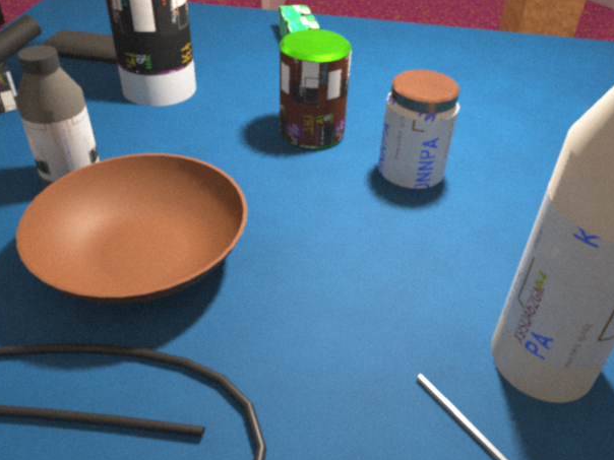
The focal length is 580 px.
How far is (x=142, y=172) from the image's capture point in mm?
540

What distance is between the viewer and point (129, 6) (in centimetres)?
61.2

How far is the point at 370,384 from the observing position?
41.1cm

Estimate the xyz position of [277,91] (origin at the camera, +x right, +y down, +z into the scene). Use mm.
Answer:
(-38, -176, 728)

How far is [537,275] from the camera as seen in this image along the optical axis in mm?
356

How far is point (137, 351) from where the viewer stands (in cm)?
42.0

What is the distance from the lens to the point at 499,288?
1.584 ft

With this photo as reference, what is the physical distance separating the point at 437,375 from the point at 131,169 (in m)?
0.33

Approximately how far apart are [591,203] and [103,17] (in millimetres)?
808

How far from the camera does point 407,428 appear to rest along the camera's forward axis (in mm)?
387

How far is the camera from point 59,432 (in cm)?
38.0

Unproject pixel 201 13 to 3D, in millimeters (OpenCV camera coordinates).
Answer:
(-167, -345, 913)

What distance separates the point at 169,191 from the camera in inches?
21.29

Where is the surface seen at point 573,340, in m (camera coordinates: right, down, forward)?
(0.168, 0.070, 0.359)

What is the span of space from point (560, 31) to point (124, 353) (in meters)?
1.69

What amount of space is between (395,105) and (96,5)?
2.029 ft
